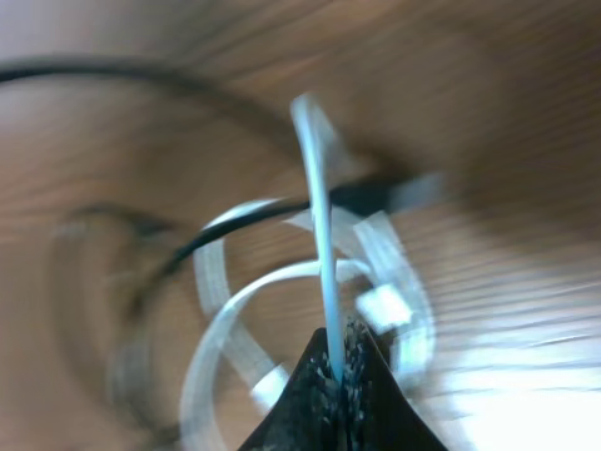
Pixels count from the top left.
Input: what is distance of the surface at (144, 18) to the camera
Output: 10in
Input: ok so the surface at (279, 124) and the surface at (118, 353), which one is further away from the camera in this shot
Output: the surface at (118, 353)
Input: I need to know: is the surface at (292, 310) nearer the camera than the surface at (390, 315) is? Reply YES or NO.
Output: NO
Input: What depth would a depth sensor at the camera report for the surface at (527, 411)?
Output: 6in
